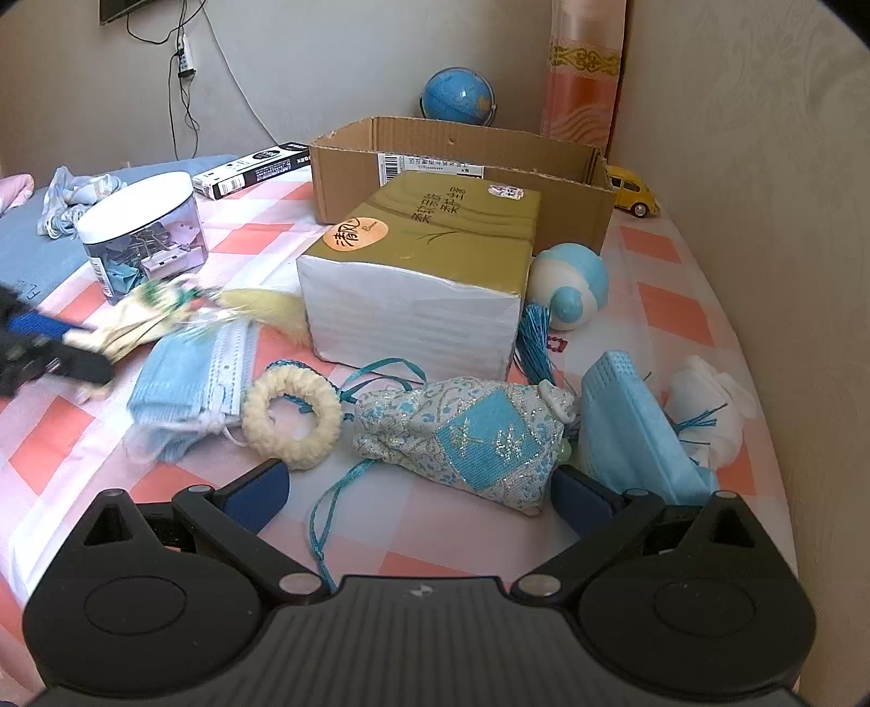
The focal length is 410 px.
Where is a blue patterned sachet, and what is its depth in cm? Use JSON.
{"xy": [468, 436], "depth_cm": 14.0}
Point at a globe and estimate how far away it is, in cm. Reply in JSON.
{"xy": [460, 94], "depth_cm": 88.0}
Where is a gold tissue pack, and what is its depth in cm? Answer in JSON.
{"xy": [429, 271], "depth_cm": 15.1}
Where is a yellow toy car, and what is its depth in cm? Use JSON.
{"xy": [633, 190], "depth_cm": 36.3}
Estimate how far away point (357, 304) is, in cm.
16.8
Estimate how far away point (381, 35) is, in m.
0.937
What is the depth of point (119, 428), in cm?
16.2
